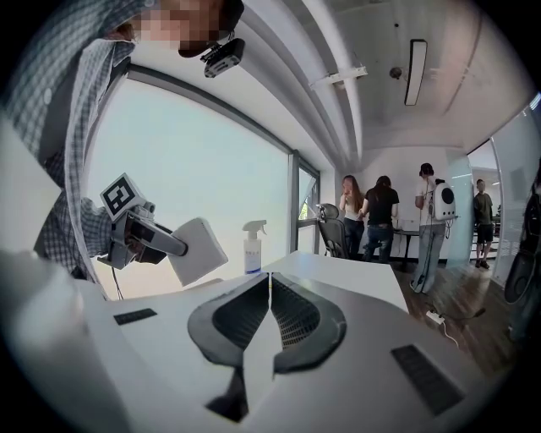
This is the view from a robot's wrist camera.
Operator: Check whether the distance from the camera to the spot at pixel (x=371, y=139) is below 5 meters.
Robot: yes
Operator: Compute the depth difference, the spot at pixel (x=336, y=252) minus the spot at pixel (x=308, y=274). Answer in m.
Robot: It's 0.791 meters deeper.
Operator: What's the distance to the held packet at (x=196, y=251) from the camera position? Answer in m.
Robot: It's 0.202 meters away.
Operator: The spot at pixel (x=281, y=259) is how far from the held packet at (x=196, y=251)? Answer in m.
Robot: roughly 0.589 meters
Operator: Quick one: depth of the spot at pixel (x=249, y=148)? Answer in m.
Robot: 1.013 meters or so.
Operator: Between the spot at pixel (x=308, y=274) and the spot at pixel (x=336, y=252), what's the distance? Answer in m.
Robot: Approximately 0.981 meters.
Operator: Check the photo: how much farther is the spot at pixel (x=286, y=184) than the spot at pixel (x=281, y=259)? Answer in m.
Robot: Around 0.738 meters, I think.
